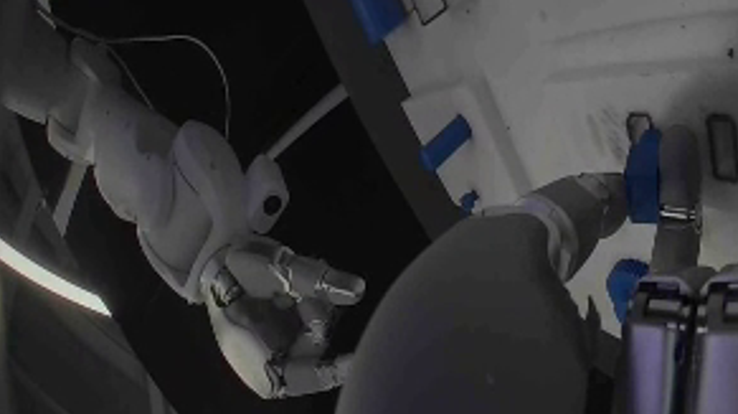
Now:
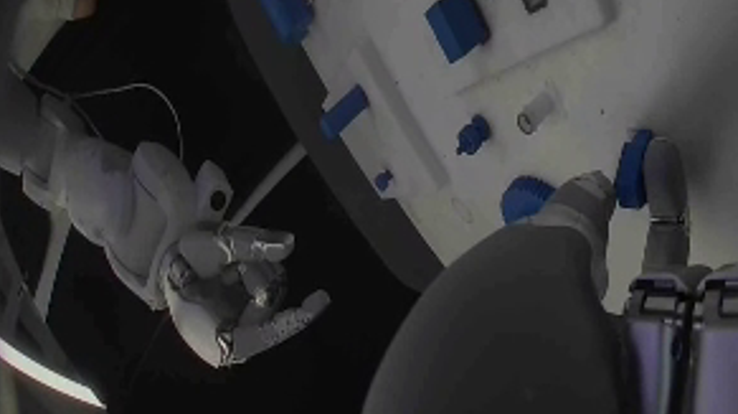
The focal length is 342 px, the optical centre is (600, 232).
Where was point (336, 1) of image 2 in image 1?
[443, 22]
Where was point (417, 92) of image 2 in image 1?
[535, 150]
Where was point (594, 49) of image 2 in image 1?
out of view
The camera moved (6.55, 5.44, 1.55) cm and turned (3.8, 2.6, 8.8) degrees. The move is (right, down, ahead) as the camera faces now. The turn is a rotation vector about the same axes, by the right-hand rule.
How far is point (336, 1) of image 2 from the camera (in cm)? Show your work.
In image 1: (443, 22)
Lens distortion: too large to triangulate
Estimated depth: about 18.6 cm
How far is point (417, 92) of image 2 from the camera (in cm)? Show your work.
In image 1: (535, 150)
Lens distortion: too large to triangulate
Estimated depth: about 20.3 cm
